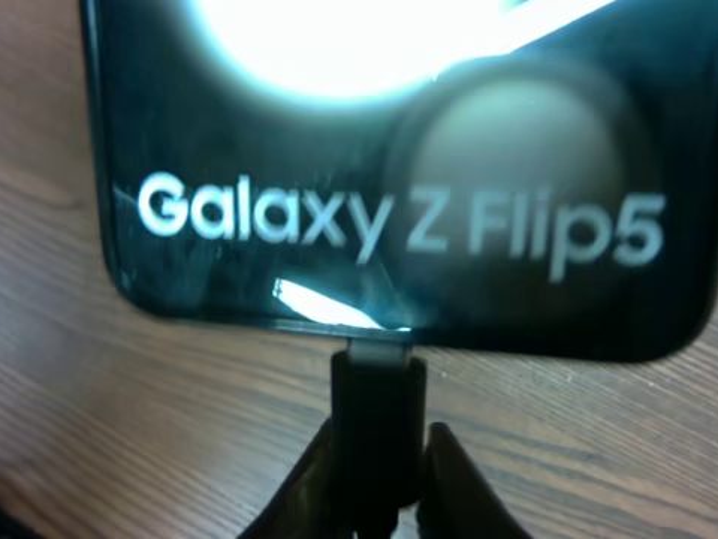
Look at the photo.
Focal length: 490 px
1. How far back from the lens is point 307,26? I need it in meters.
0.05
2. which is nearer, point 510,153 or point 519,415
point 510,153
3. the depth at point 606,431? I need it in meters.
0.25
4. Between point 606,431 and point 307,26, what's the distance? I need it in meters.
0.27
5. Point 243,445 — depth? I need it in meters.
0.30
6. What distance is point 171,255 from the camera at? I need it in meters.
0.06
7. Let me know the depth of point 643,57. I need it in meters.
0.04
